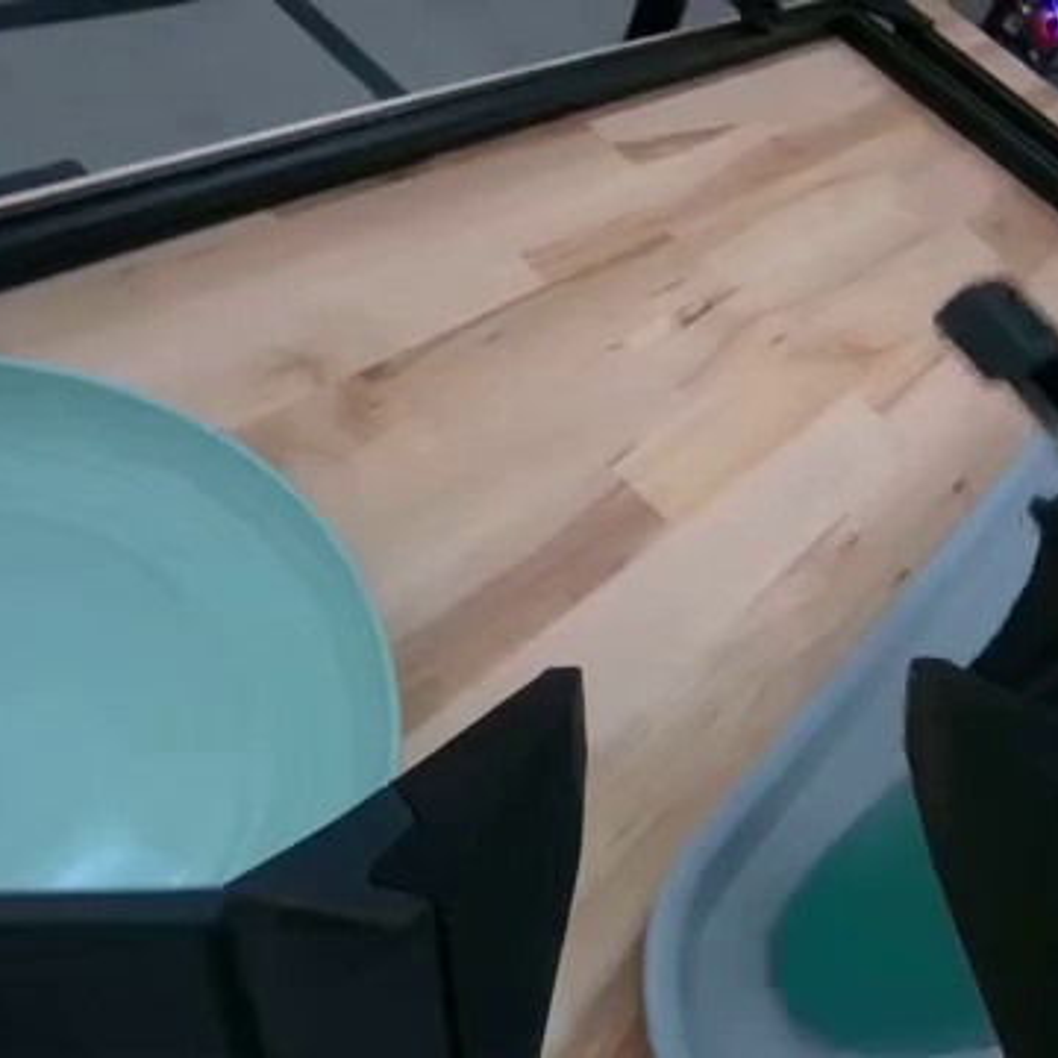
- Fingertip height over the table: 21.2 centimeters
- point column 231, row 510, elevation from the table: 1.9 centimeters
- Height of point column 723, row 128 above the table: 0.0 centimeters
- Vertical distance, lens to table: 30.2 centimeters
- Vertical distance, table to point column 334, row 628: 2.1 centimeters
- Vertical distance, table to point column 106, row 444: 1.9 centimeters
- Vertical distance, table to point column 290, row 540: 2.4 centimeters
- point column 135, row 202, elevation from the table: 1.7 centimeters
